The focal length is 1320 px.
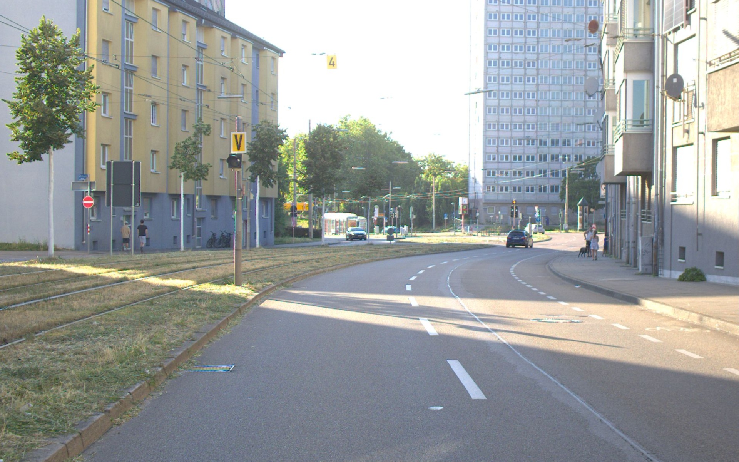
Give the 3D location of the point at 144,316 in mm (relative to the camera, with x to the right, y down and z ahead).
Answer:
(-3016, 1207, 17842)

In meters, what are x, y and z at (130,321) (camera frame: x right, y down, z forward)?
(-2.98, 1.19, 16.63)

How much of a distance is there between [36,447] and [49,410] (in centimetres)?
119

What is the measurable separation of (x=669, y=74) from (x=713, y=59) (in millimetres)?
4776

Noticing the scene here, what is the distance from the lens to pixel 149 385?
10.6 m

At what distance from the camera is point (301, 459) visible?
8199mm

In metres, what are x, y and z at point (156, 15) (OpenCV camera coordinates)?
(-12.25, -12.19, 76.76)

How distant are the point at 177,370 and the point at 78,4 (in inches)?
2348

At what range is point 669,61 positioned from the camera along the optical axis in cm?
3655

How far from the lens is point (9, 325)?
16356 mm

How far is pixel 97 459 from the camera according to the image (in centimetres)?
820

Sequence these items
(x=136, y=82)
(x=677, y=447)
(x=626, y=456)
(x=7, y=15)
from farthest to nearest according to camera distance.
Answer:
1. (x=136, y=82)
2. (x=7, y=15)
3. (x=677, y=447)
4. (x=626, y=456)

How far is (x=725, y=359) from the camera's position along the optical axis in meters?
14.4

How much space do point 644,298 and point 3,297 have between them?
12.0 m

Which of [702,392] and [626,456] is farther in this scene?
[702,392]

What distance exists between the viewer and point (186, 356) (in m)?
12.8

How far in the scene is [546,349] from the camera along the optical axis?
1497cm

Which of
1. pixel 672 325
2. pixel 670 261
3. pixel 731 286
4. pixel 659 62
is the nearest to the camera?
pixel 672 325

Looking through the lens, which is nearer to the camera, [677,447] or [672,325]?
[677,447]

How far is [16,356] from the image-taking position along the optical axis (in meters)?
13.0

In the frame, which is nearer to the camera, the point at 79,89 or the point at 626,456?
the point at 626,456

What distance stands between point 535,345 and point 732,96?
13.3m

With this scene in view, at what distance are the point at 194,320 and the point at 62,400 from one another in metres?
7.21
